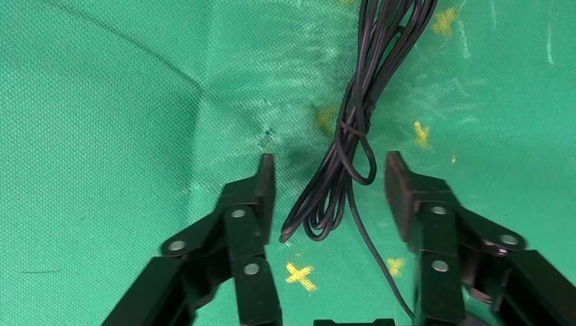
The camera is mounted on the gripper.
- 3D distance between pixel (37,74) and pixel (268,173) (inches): 4
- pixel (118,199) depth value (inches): 6
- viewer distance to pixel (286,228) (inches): 6
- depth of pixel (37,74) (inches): 5
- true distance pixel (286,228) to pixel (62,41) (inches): 4
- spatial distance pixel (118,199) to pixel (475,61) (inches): 7
